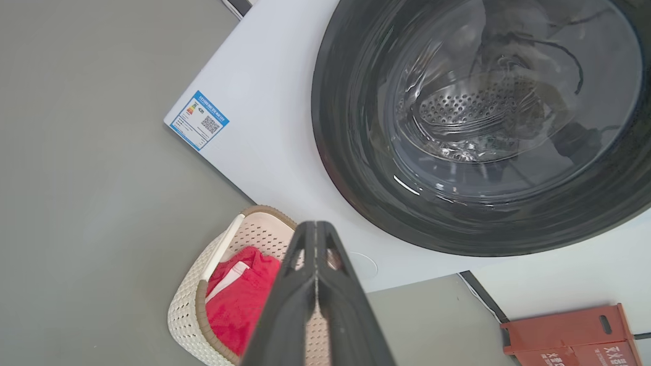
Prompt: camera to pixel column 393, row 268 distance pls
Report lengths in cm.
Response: Around 70.8 cm.

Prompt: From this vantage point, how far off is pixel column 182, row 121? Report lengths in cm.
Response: Around 56.2 cm.

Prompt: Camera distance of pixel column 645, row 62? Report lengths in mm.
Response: Around 357 mm.

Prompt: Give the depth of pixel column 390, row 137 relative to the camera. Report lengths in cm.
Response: Around 50.2 cm.

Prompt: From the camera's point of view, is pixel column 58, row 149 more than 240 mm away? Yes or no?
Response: Yes.

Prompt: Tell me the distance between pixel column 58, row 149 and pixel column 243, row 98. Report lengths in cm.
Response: Around 28.3 cm.

